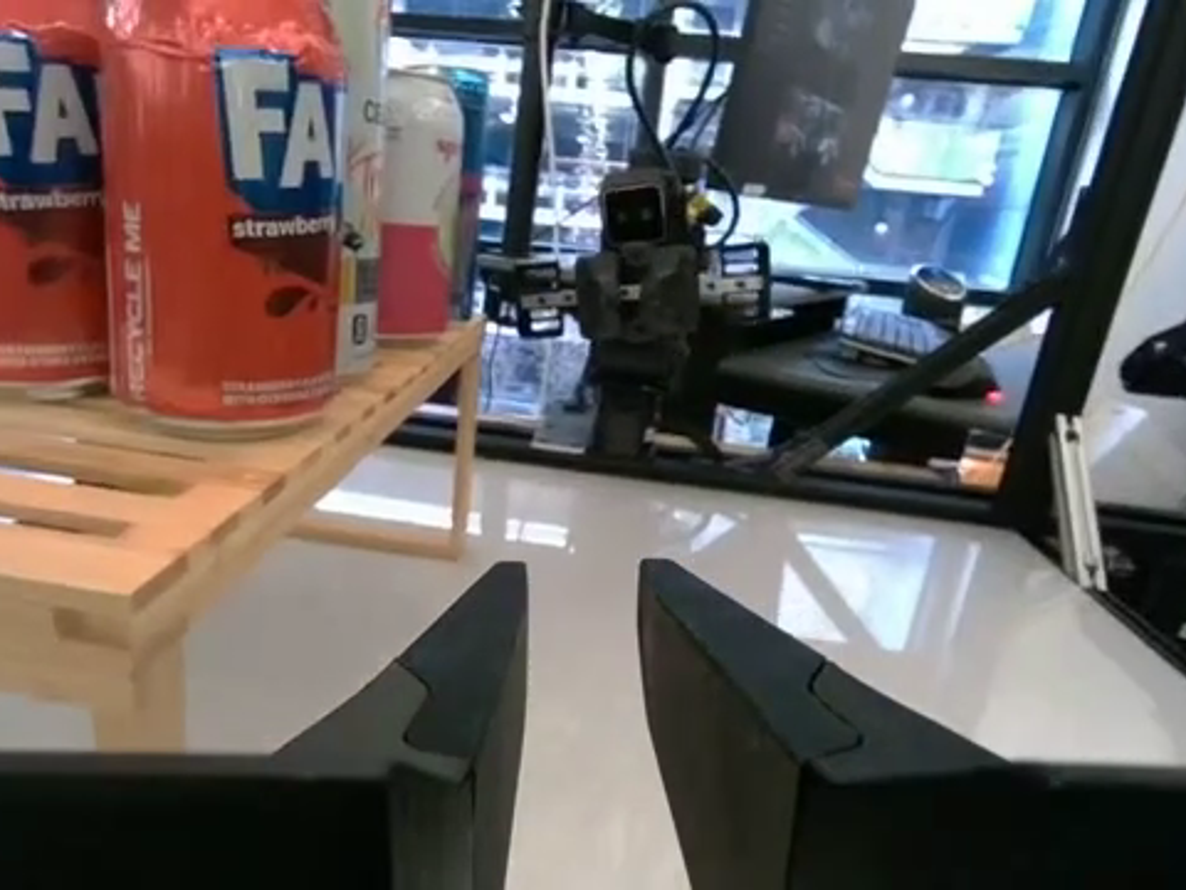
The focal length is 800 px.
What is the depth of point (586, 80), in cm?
123.2
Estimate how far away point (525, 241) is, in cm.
127.6
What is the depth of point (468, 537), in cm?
58.7
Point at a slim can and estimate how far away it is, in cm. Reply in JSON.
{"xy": [423, 102], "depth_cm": 34.7}
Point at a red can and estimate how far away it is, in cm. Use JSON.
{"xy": [226, 65], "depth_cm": 19.3}
